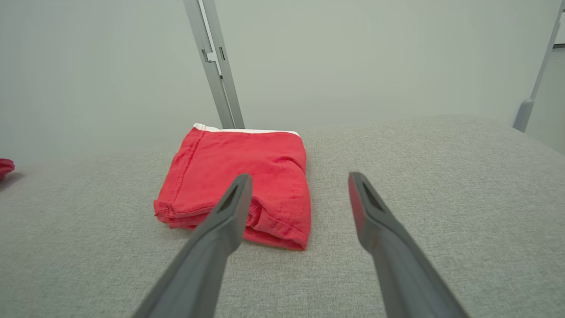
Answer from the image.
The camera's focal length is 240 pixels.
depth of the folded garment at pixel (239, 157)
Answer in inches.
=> 11.5
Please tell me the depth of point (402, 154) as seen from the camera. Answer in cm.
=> 33.1
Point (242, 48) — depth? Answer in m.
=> 0.693
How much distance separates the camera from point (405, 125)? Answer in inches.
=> 16.4
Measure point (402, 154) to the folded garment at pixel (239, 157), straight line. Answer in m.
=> 0.222
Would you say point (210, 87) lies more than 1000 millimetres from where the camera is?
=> No.
